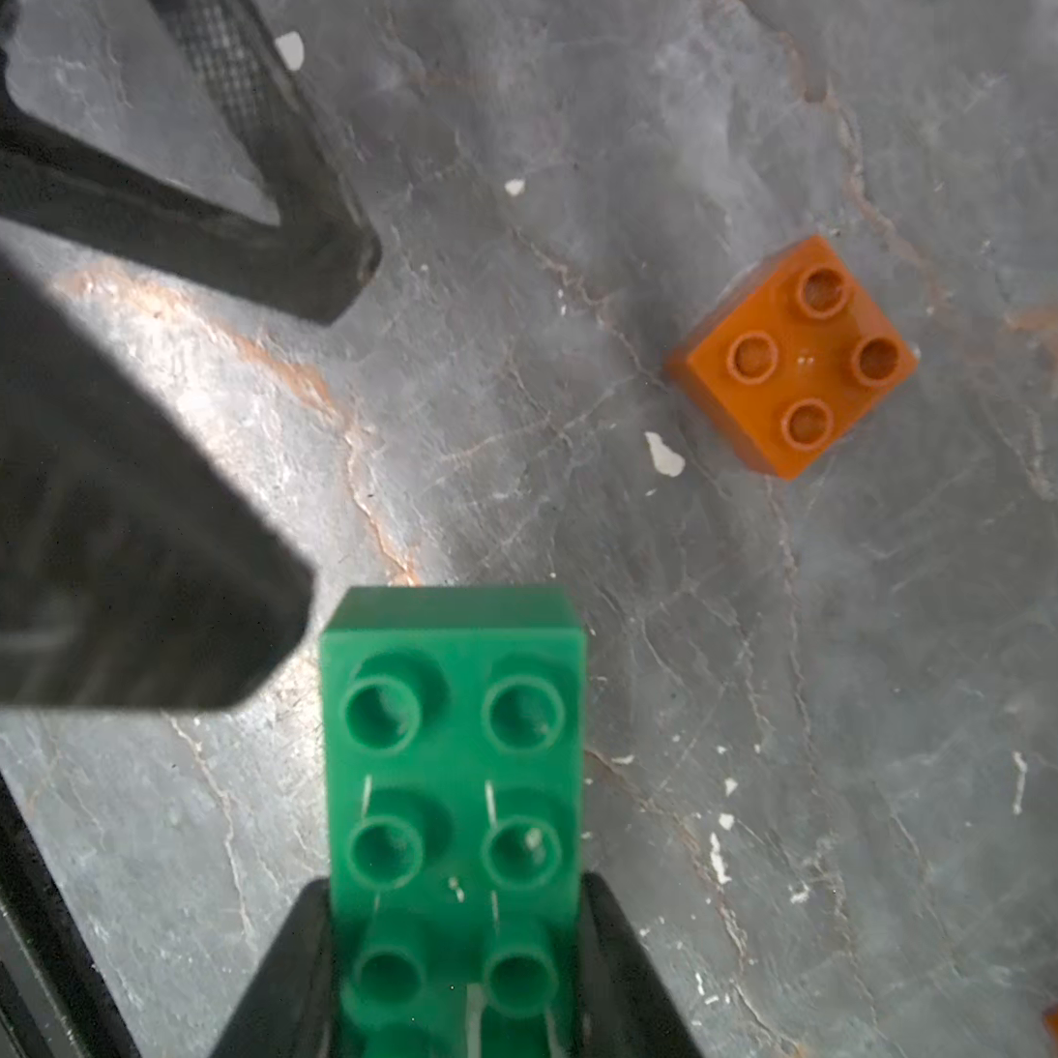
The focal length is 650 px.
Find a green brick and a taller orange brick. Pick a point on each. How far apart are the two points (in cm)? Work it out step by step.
Green brick: pixel (453, 668), depth ≈ 7.7 cm
Taller orange brick: pixel (794, 358), depth ≈ 12.6 cm
Gap in the image plane ≈ 8.1 cm
Depth gap = 12.6 - 7.7 = 4.9 cm
Total distance = √(gap in the image plane² + depth gap²) = √(8.1² + 4.9²) = 9.5 cm
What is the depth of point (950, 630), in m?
0.153
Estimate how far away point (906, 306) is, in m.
0.141
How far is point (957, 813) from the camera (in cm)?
16.1
